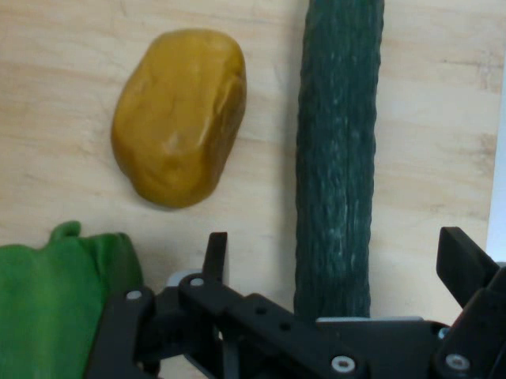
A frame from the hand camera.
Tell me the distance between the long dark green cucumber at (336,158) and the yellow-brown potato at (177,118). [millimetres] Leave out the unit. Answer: 77
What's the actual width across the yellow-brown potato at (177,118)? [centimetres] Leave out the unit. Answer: 6.1
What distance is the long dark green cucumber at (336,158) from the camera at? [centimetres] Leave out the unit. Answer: 22.5
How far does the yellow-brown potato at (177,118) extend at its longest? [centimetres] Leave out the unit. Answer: 9.0
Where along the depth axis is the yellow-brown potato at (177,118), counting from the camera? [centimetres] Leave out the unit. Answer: 22.3
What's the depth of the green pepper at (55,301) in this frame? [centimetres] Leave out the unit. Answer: 19.4
